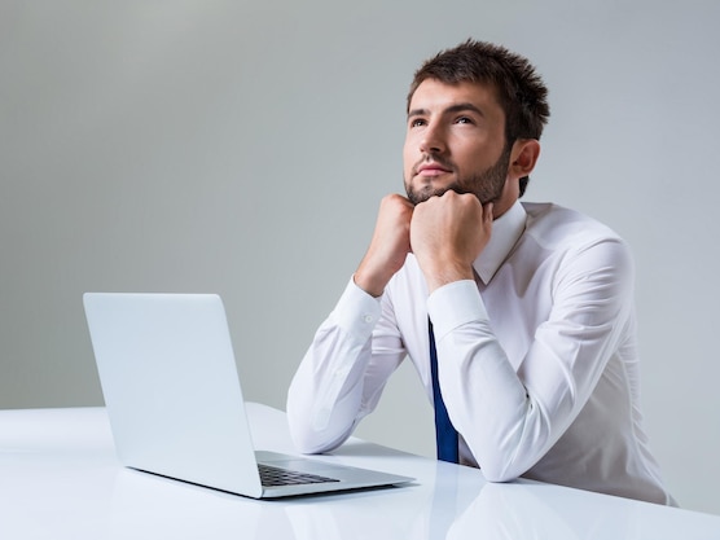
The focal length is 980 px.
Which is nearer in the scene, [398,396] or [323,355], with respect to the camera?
[323,355]

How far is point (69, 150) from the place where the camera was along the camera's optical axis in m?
4.15

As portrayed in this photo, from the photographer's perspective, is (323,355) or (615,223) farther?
(615,223)

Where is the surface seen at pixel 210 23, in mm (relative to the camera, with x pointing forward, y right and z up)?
(4260, -652, 1072)

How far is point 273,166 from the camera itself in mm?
4216

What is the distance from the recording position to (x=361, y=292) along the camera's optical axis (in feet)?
5.85

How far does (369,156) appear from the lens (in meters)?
4.20

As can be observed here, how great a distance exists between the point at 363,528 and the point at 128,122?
347 centimetres

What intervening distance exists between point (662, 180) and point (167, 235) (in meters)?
2.05

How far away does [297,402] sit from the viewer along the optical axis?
174 centimetres

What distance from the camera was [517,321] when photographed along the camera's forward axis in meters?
1.80

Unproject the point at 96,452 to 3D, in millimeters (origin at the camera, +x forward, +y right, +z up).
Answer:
(1540, -415, -287)

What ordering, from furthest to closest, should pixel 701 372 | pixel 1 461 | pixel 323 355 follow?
pixel 701 372 > pixel 323 355 > pixel 1 461

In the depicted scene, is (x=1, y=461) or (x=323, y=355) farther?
(x=323, y=355)

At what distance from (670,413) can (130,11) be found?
2.79m

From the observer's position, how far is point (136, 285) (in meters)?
4.15

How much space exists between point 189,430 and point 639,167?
303 centimetres

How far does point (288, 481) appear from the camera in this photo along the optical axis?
4.10ft

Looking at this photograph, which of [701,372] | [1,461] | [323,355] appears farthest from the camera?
[701,372]

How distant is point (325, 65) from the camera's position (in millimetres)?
4239

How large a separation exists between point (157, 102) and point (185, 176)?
0.35m

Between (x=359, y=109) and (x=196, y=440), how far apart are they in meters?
3.15

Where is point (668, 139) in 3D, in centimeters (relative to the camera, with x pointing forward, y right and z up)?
(384, 121, 51)
